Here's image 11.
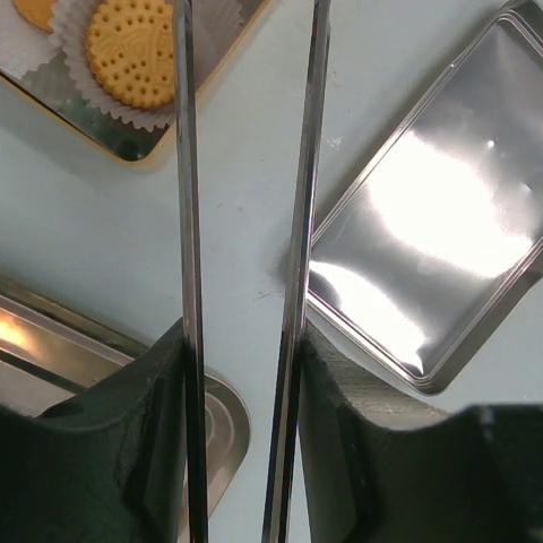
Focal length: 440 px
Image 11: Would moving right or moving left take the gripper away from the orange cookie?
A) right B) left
A
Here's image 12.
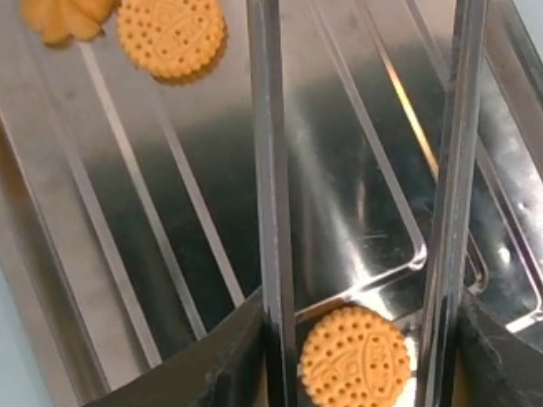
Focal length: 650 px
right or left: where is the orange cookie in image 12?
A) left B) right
B
